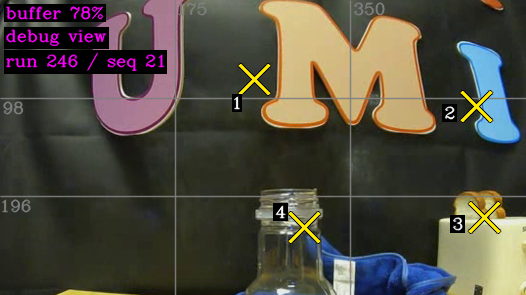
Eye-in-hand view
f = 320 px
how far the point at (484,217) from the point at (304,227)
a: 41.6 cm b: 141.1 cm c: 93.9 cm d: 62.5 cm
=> a
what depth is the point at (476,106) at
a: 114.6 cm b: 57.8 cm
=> b
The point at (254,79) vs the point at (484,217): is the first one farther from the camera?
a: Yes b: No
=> a
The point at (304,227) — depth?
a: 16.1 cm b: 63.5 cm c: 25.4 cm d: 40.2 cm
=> a
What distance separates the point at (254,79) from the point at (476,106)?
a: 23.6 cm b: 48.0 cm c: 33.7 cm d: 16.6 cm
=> b
